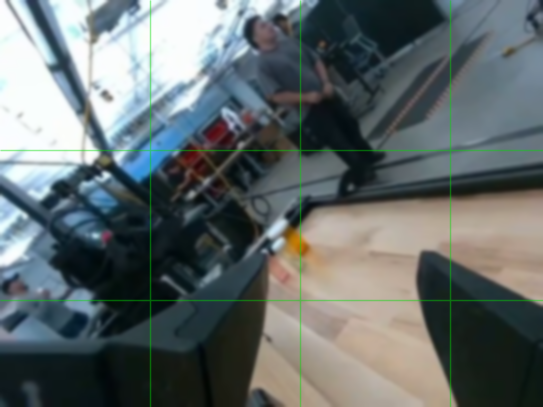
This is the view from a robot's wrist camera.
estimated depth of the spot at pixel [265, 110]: 16ft.
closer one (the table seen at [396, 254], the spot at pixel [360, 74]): The table seen at [396, 254].
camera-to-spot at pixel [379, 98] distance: 15ft.
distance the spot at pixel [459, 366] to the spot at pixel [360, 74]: 16ft.
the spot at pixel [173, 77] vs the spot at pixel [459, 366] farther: The spot at pixel [173, 77].
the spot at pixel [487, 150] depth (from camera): 7ft.
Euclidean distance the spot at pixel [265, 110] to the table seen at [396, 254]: 16ft.
